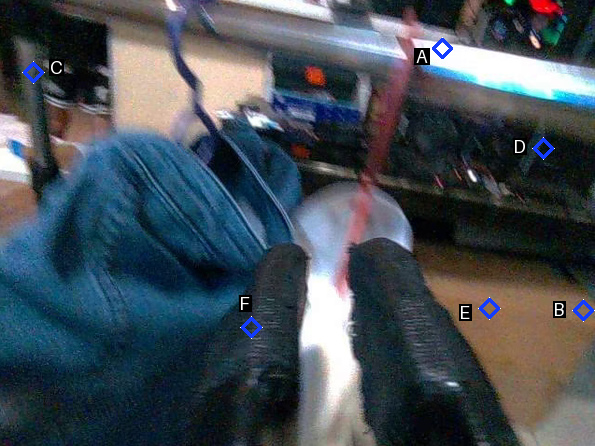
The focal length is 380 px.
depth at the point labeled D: 786 mm
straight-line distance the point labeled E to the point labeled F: 1014 mm
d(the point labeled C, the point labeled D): 887 mm
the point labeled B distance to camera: 946 mm
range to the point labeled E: 935 mm
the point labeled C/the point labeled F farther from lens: the point labeled C
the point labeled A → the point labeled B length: 1059 mm
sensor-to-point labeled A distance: 164 mm
